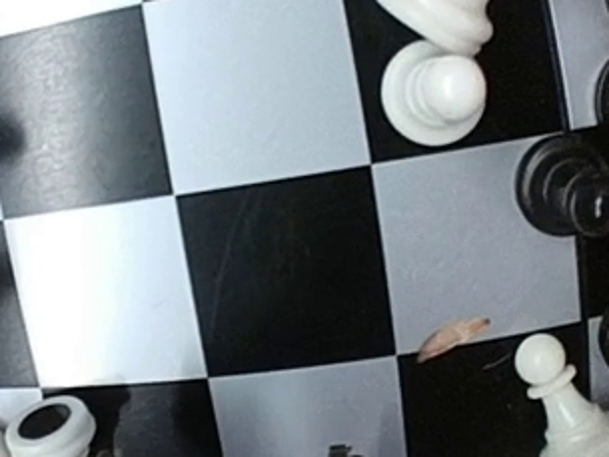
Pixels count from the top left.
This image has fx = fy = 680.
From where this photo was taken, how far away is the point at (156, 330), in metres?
around 0.112 m
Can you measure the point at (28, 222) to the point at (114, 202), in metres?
around 0.016 m
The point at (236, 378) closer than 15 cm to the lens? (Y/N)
Y
